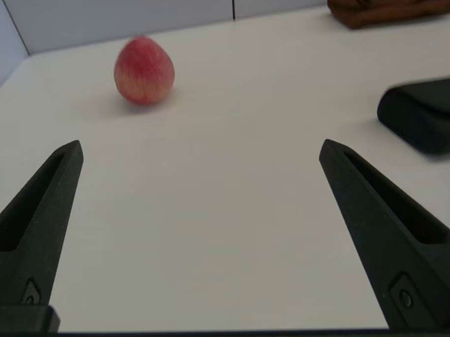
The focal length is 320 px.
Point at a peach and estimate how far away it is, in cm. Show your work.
Location: (143, 70)
Opposite edges: (121, 51), (166, 96)
Size in pixels = √((166 - 121)² + (96 - 51)²) = 64 px
True size ≈ 7.3 cm
Depth = focal length · true size / size in pixels = 320 · 7.3 / 64 = 36.5 cm
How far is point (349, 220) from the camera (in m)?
0.101
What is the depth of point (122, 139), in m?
0.357
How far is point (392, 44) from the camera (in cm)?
42.3
